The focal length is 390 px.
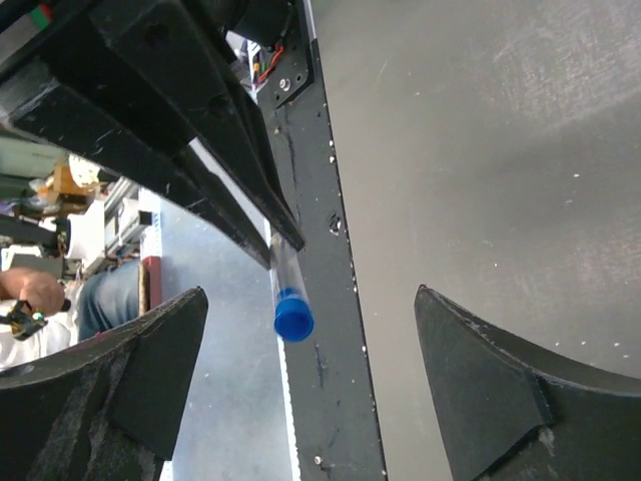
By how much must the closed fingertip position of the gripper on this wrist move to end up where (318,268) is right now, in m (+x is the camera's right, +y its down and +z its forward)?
(0.002, 0.004, 0.250)

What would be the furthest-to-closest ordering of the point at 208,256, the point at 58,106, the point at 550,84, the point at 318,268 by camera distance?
the point at 208,256 > the point at 318,268 > the point at 550,84 > the point at 58,106

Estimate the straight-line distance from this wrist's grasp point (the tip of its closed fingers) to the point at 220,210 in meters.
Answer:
0.055

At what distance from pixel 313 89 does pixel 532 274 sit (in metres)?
0.291

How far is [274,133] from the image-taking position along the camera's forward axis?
466mm

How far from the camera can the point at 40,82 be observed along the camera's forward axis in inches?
4.25

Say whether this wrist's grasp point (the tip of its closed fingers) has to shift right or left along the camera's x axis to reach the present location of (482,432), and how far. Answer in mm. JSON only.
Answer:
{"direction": "right", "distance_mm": 41}

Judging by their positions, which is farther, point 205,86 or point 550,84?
point 550,84

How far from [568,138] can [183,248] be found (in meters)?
0.565

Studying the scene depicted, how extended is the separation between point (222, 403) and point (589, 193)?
48.2cm

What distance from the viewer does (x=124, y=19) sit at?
10.5cm

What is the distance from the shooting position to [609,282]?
21.7 cm

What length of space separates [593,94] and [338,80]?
0.765ft

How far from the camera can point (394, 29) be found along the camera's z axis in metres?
0.343

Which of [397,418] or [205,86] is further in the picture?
[397,418]

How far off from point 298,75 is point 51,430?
0.428 meters

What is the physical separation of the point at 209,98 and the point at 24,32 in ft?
0.172

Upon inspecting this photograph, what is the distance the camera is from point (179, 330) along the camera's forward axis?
120 millimetres

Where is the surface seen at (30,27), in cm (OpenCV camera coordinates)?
(-8.0, -6.0, 10.8)

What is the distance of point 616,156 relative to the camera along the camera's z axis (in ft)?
0.712

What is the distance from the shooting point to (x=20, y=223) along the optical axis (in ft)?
2.946

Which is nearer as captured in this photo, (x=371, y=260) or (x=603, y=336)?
(x=603, y=336)

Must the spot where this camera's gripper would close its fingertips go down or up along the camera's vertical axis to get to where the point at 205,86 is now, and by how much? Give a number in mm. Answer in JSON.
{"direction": "up", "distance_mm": 73}

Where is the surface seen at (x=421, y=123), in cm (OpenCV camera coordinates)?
(8.2, -9.7, 31.7)

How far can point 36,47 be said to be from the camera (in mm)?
107

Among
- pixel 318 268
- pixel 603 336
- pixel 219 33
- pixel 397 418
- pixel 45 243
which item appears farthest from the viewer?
pixel 45 243

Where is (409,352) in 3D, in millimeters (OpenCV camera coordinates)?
(71, 87, 315)
